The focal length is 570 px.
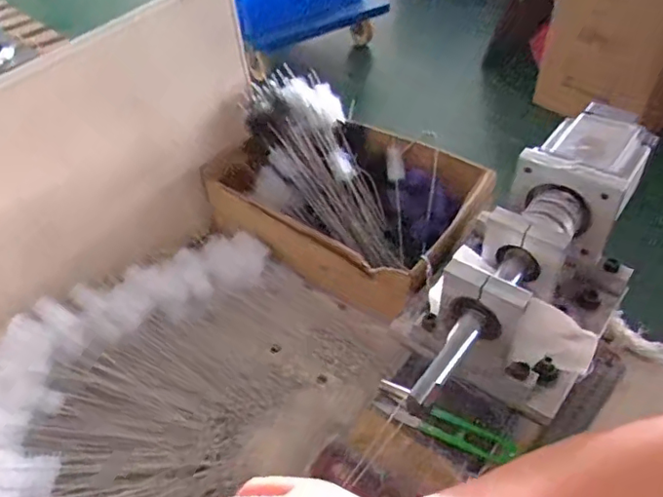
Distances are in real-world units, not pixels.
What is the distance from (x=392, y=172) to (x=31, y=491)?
460 mm

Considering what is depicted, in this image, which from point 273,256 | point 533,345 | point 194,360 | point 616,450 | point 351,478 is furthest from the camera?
point 273,256

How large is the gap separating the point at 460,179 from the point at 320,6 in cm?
227.7

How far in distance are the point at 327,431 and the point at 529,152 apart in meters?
0.31

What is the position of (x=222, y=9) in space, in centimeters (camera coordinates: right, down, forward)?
(-11.5, -25.3, 59.5)

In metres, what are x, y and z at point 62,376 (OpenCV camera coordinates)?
(-0.231, 0.110, 0.480)

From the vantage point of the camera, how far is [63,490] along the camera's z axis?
0.41 m

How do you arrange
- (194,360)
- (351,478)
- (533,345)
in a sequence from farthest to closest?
(194,360), (533,345), (351,478)

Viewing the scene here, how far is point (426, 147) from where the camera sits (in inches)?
25.97

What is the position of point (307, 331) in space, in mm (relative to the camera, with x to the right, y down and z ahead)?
(-25, 85, 578)

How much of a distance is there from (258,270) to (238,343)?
80mm

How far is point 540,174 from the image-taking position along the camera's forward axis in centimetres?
48.3

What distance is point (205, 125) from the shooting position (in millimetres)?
650

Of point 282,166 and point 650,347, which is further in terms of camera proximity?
point 282,166

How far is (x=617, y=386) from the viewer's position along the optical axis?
53.6 cm

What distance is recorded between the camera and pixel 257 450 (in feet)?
1.64

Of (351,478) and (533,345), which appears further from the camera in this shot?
(533,345)

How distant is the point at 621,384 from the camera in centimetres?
53.6

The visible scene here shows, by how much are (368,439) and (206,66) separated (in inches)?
16.36

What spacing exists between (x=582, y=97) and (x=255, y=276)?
1496mm

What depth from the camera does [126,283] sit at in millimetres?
576

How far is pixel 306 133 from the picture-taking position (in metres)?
0.67

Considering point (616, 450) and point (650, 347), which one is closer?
point (616, 450)
